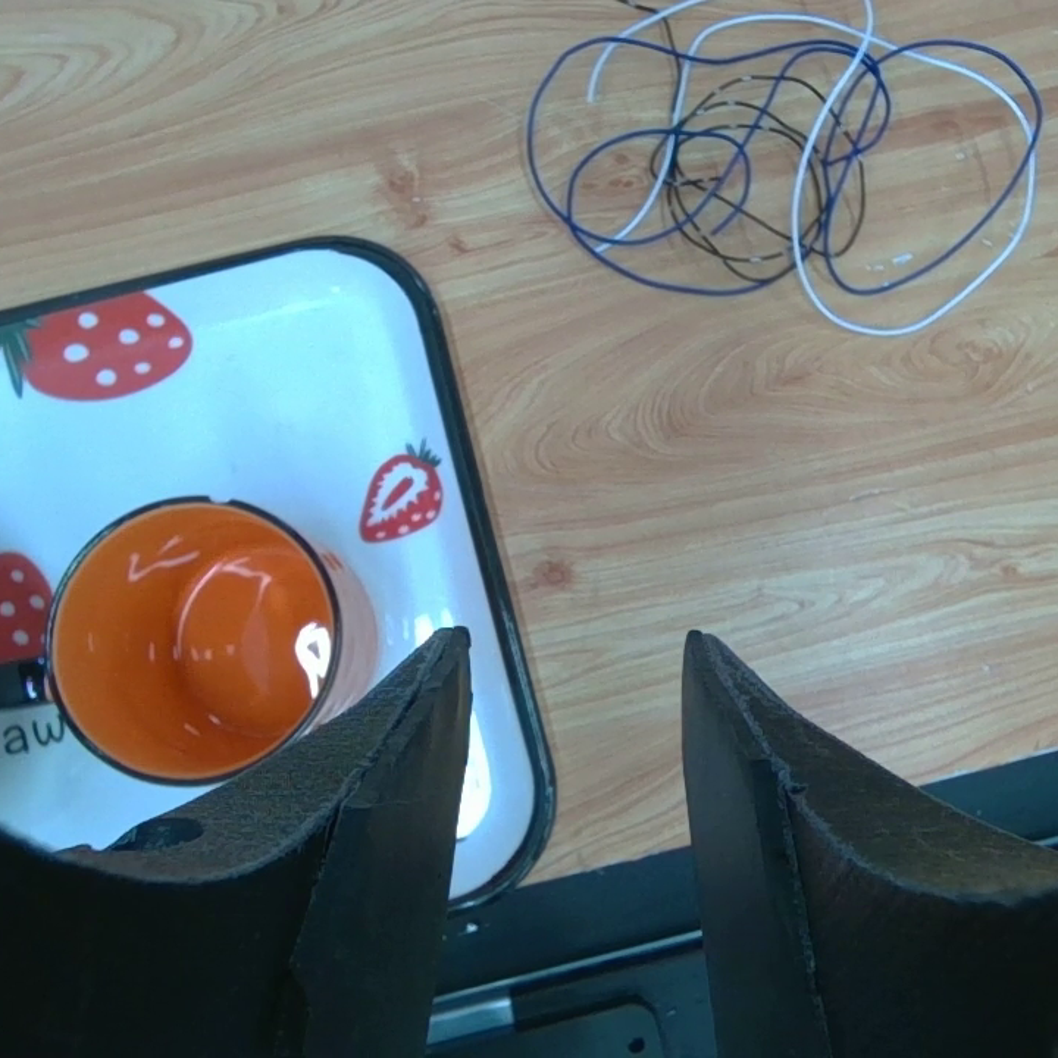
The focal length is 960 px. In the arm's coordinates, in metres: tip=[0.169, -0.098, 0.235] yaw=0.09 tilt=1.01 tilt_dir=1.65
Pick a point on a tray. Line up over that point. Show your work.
Tray: at (288, 332)
Going straight down, the gripper lands at: (565, 666)
Gap right in the image: about -0.113 m
Gap up in the image: about 0.132 m
Image right, in the arm's axes = (cos(yaw), sin(yaw)) = (cos(0.09), sin(0.09)) = (0.996, 0.090)
Image up, in the arm's axes = (-sin(yaw), cos(yaw)) = (-0.090, 0.996)
Move = gap right * image right + gap up * image up = -0.113 * (0.996, 0.090) + 0.132 * (-0.090, 0.996) = (-0.124, 0.121) m
New position = tip + move = (0.169, -0.098) + (-0.124, 0.121) = (0.045, 0.023) m
Distance to move = sqrt((-0.124)^2 + 0.121^2) = 0.173 m
Lined up already (within 0.02 m)? 0.173 >= 0.02, so no
